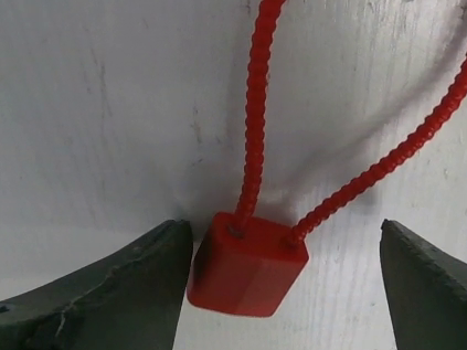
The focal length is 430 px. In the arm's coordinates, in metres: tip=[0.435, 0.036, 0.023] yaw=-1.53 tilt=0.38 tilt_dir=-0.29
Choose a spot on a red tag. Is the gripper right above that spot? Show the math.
Red tag: at (242, 276)
Where the gripper would land: (283, 229)
Offset right in the picture ≈ -0.014 m
Offset up in the picture ≈ -0.008 m
Picture right, in the arm's axes = (cos(yaw), sin(yaw)) = (cos(-1.53), sin(-1.53)) = (0.041, -0.999)
Picture up, in the arm's axes = (-sin(yaw), cos(yaw)) = (0.999, 0.041)
Move = offset right · picture right + offset up · picture up = -0.014 · (0.041, -0.999) + (-0.008) · (0.999, 0.041) = (-0.009, 0.014) m
Target = tip + move = (0.435, 0.036) + (-0.009, 0.014) = (0.426, 0.050) m
Distance to move = √((-0.009)² + 0.014²) = 0.017 m
Lined up (within 0.02 m)? 0.017 < 0.02, so yes
